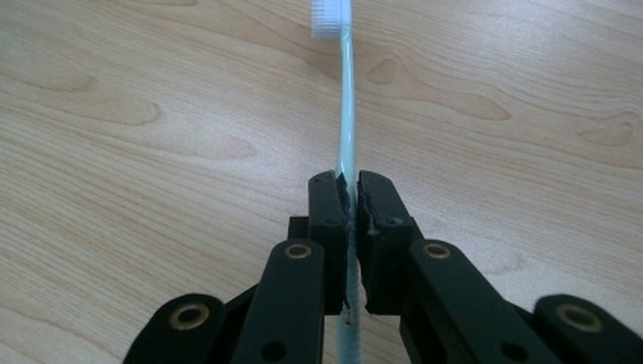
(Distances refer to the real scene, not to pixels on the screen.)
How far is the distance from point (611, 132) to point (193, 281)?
7.28 inches

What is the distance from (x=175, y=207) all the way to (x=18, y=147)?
0.277 feet

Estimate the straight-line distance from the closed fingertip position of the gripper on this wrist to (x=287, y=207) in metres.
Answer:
0.034

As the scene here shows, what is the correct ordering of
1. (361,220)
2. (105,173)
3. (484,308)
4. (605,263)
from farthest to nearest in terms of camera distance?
(105,173) > (605,263) > (361,220) > (484,308)

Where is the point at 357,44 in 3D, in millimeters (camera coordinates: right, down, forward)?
(18, -66, 157)

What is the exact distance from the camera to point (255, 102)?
152 mm

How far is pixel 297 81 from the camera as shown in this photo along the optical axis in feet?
0.504

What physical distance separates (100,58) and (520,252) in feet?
0.696

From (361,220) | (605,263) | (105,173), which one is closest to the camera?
(361,220)

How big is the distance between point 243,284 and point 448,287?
91 millimetres

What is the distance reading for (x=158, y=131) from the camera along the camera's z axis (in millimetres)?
151

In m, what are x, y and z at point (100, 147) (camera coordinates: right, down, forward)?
(-0.101, -0.016, 0.151)

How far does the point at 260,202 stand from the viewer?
139 millimetres

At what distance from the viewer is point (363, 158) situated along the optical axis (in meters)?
0.142

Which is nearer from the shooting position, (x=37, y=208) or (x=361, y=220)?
(x=361, y=220)

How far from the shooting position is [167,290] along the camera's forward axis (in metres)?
0.132

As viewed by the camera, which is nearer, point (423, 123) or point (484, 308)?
point (484, 308)

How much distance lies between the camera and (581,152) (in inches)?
5.39

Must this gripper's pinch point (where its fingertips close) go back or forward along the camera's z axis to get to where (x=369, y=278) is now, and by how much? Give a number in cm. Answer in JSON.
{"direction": "back", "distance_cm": 3.1}

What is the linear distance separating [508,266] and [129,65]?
0.634ft

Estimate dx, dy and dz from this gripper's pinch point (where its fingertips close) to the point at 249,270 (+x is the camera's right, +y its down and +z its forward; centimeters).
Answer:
(-3.7, 2.7, 2.0)

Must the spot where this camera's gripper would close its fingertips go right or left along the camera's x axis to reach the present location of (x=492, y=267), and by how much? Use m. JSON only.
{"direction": "right", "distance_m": 0.058}

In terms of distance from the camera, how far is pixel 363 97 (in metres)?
0.149

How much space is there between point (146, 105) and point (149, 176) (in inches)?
1.42

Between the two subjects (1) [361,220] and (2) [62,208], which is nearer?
(1) [361,220]

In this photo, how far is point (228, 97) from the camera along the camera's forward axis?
154mm

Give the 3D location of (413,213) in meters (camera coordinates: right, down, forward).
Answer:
(0.038, 0.012, 0.134)
